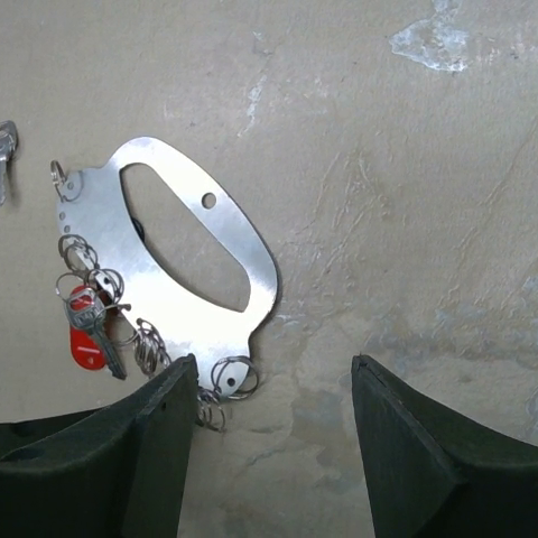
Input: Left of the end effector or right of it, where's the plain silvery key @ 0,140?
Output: To reach the plain silvery key @ 0,140, the hand has to go left.
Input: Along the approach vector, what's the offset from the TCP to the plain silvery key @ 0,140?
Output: Depth-wise, along the approach, the plain silvery key @ 0,140 lies in front of the fingers by 181 mm.
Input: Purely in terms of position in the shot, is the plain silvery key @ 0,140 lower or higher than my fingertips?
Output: The plain silvery key @ 0,140 is higher in the shot.
